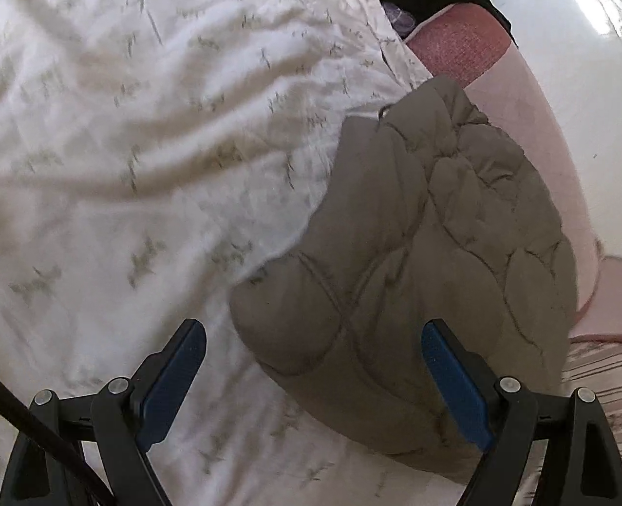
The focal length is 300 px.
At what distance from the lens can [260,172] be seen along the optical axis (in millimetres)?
182

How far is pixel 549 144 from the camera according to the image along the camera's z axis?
0.364 metres

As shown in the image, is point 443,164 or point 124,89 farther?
point 443,164

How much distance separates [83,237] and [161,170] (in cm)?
5.3

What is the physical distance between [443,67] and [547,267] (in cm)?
31.7

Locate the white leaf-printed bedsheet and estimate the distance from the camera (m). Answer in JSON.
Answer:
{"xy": [122, 134], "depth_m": 0.125}

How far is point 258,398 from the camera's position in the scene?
151 millimetres

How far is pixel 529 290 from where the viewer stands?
19.8 cm

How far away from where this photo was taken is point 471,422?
0.066 metres

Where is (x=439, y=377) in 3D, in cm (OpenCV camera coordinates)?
(4.5, 4.5, 9.4)

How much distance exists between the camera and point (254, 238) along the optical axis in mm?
172

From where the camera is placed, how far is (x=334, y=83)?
0.861 ft

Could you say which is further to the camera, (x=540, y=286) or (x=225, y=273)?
(x=540, y=286)

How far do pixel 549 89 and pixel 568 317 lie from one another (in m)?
0.562

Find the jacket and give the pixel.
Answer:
(424, 265)

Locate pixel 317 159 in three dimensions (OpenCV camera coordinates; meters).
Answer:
(0.005, -0.071, 0.222)

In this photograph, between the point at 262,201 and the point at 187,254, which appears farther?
the point at 262,201

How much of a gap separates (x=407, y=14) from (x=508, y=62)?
179mm

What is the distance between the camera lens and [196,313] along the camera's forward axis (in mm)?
139
